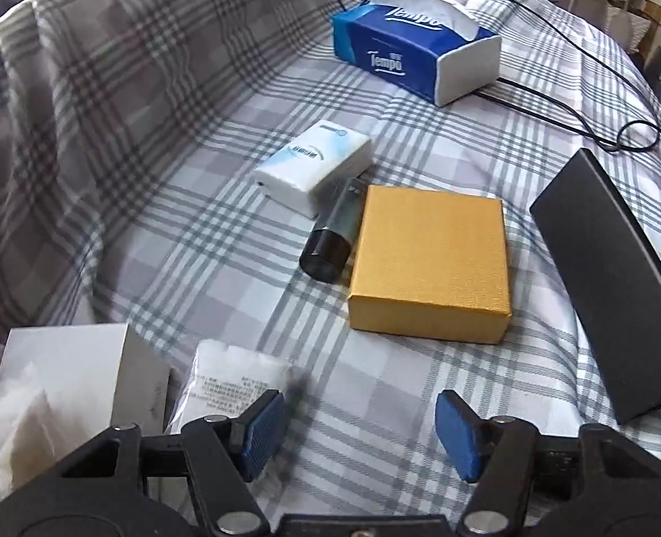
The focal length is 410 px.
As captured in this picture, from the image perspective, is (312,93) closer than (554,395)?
No

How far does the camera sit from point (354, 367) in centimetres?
22.4

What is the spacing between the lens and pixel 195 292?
0.861ft

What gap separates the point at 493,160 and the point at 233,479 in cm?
32.5

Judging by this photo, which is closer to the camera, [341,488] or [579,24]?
[341,488]

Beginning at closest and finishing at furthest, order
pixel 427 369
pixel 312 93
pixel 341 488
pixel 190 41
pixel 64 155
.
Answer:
1. pixel 341 488
2. pixel 427 369
3. pixel 64 155
4. pixel 190 41
5. pixel 312 93

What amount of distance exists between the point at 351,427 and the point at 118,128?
11.25 inches

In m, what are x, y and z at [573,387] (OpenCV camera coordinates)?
(0.135, 0.065, 0.199)

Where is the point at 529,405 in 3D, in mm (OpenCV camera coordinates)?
(107, 73, 200)

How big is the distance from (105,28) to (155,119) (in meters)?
0.10

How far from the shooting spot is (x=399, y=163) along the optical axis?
0.32m

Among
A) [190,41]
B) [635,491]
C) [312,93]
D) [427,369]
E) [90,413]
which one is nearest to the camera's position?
[635,491]

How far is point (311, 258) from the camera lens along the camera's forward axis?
0.806 feet

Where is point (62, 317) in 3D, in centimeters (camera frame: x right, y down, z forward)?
(-18.9, 3.0, 25.1)

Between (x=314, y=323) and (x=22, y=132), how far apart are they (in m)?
0.24

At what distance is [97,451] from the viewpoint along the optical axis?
7.5 centimetres

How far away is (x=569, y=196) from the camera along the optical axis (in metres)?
0.24

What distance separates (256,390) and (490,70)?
38.2 cm

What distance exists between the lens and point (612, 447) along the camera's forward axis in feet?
0.22

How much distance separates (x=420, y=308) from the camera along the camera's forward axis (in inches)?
8.29

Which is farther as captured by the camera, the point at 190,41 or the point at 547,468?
the point at 190,41

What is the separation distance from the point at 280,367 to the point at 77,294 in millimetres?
154

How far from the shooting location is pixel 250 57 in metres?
0.41
